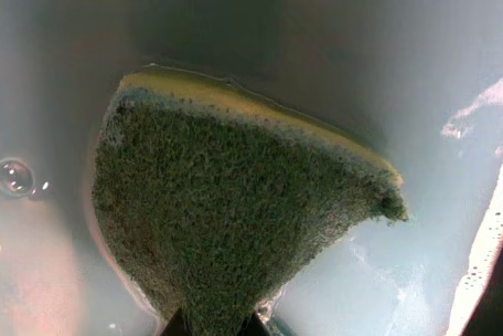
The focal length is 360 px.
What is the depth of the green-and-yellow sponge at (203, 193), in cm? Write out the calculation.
Physical size ≈ 5.6 cm
Opposite edges: (109, 104), (291, 278)
Size in the image = √((291 - 109)² + (278 - 104)²) = 252 px
Distance from the camera = focal length × physical size / size in the image = 360 × 5.6 / 252 = 8.0 cm
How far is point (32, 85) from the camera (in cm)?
7.9
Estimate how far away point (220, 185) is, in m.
0.076
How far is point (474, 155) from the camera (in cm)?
9.0
